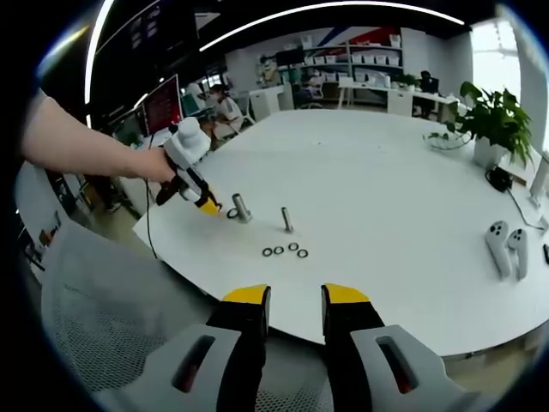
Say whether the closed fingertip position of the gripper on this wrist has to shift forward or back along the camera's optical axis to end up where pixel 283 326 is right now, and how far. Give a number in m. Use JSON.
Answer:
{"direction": "forward", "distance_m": 0.092}

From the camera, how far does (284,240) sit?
13.39 inches

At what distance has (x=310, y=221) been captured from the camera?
36.6 cm

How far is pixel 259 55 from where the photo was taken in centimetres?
353.8

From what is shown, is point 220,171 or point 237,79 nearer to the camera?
point 220,171

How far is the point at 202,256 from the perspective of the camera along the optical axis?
34.2cm

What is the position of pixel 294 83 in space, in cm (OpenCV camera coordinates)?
(19.9, -304.6, 373.3)

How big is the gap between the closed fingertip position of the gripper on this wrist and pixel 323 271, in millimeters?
164

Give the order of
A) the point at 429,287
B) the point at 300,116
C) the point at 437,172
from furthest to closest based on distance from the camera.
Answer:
the point at 300,116, the point at 437,172, the point at 429,287

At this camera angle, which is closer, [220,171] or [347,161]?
[347,161]

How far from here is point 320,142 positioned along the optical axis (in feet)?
2.15

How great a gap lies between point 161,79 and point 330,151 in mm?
5569

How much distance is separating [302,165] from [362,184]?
0.20 meters

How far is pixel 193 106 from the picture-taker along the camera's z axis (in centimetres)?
196.3

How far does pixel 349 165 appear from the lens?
0.50 m

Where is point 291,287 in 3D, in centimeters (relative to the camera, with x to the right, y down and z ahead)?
(0.7, 12.6, 26.7)

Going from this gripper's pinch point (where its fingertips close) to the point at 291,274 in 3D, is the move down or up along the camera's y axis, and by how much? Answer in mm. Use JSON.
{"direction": "down", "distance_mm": 54}

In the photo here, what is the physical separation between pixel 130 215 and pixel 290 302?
9.675 ft

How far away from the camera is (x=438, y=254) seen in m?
0.24

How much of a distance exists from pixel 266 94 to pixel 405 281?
3.92 metres

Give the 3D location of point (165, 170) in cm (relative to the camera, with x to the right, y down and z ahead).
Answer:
(-21.5, -6.6, 26.8)

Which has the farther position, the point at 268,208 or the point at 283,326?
the point at 268,208

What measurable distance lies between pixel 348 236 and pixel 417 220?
0.16 m

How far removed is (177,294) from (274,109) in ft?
13.10

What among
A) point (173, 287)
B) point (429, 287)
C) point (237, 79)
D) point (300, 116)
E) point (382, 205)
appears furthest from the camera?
point (237, 79)

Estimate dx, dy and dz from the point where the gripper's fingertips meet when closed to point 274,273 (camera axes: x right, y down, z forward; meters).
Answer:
(-0.031, 0.055, 0.163)

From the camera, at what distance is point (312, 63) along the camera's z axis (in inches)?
140.66
